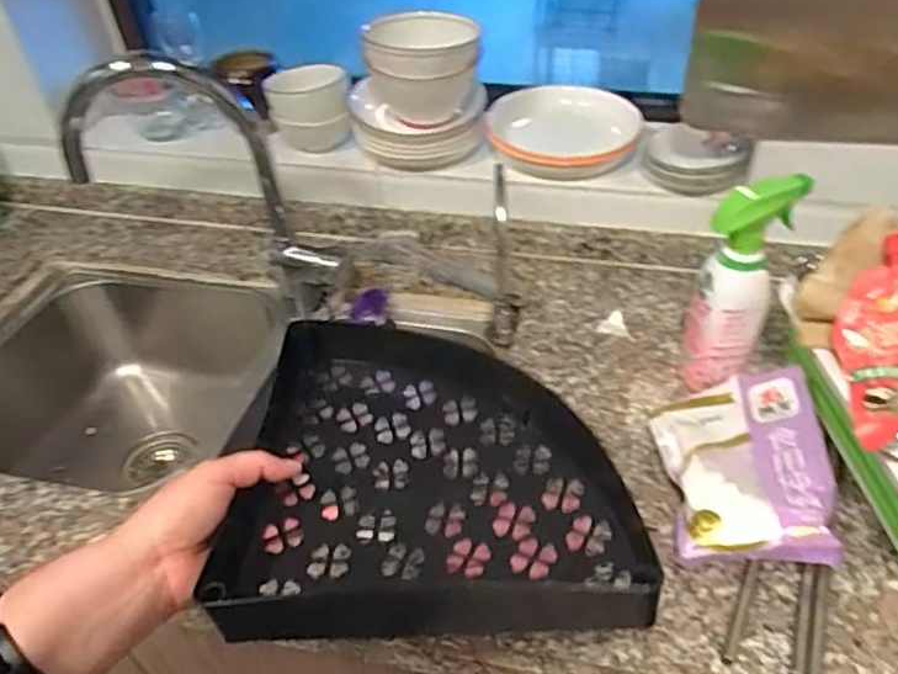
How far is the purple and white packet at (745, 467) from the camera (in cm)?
66.7
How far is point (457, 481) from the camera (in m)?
0.47
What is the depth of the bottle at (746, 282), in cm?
71.8
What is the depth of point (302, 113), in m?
0.93
